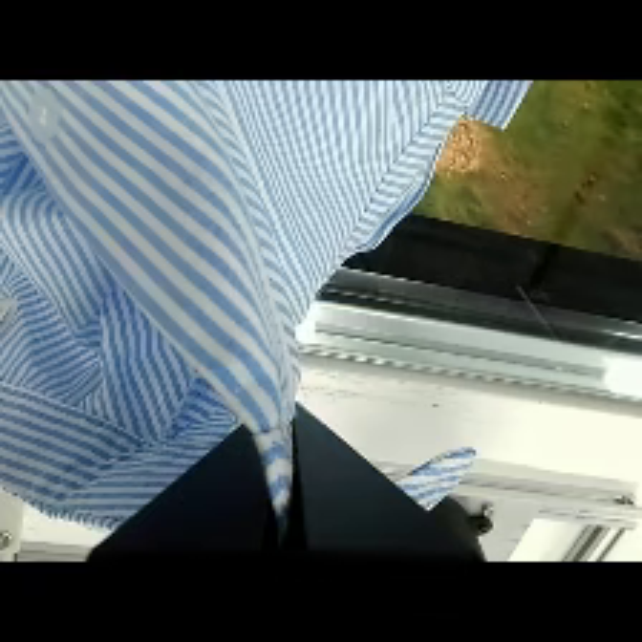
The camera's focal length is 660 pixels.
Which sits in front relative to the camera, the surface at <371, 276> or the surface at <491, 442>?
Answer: The surface at <371, 276>, by the look of it.
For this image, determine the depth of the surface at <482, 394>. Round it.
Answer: The camera is 18 inches from the surface at <482, 394>.
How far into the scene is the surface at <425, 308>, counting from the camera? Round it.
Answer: Depth: 16 inches.
